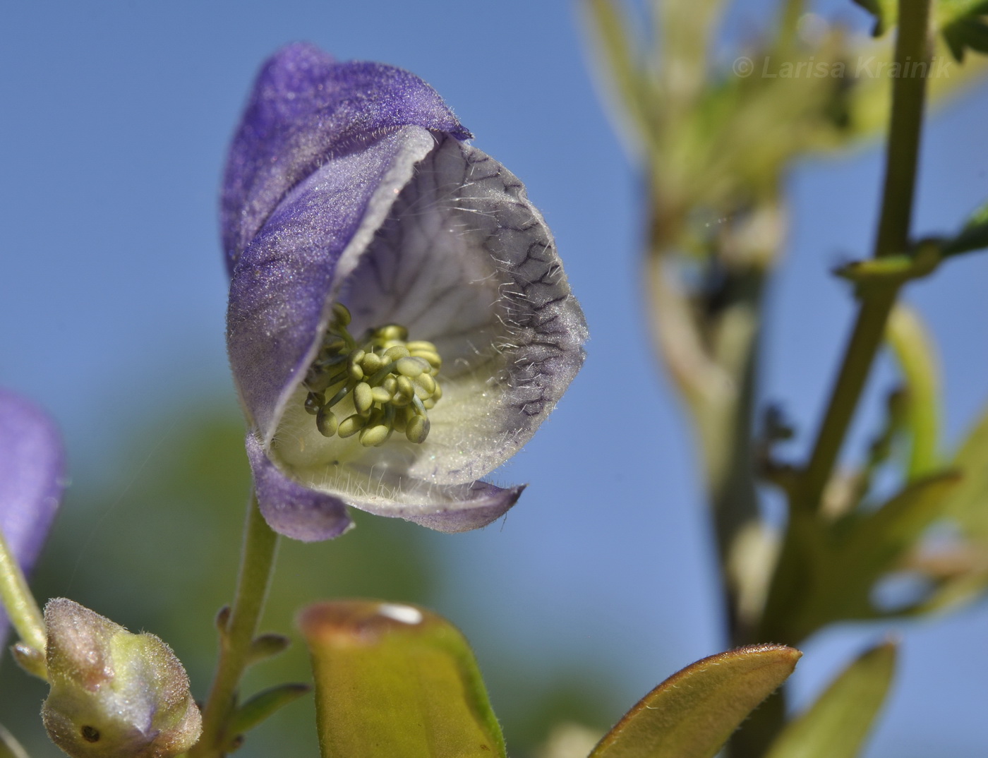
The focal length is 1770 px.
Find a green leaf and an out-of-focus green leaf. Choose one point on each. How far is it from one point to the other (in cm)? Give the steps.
Green leaf: pixel (917, 387), depth ≈ 14.5 cm
Out-of-focus green leaf: pixel (852, 560), depth ≈ 12.7 cm
Offset in the image plane ≈ 1.5 cm
Depth offset = 14.5 − 12.7 = 1.8 cm
Total distance = √(offset in the image plane² + depth offset²) = √(1.5² + 1.8²) = 2.3 cm
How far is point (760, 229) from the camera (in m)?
0.172
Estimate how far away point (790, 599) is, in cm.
12.9
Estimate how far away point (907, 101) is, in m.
0.108
